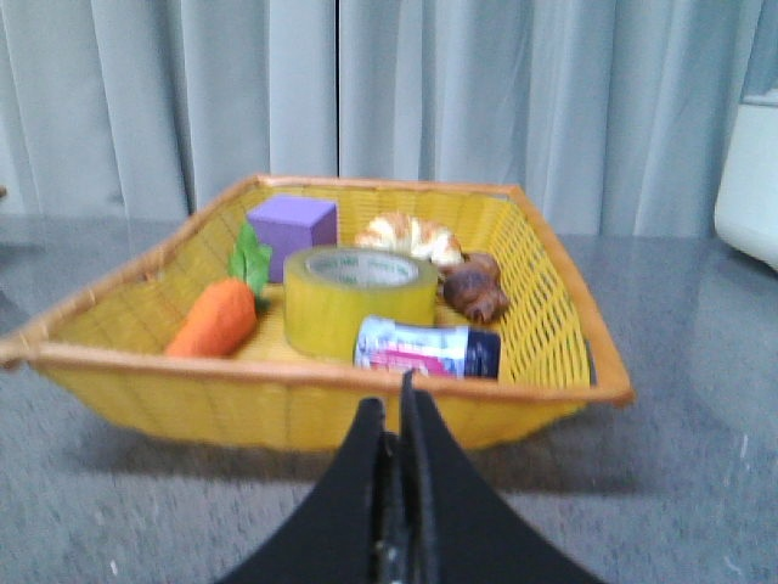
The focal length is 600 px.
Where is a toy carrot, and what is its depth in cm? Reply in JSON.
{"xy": [223, 316], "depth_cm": 39.7}
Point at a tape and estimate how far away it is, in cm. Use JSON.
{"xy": [336, 286], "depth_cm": 38.5}
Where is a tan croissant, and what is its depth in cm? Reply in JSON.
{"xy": [398, 231], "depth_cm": 52.0}
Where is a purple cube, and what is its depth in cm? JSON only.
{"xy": [289, 222], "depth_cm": 49.6}
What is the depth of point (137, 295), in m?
0.39
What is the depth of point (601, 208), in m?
0.77
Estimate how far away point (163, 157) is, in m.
0.77
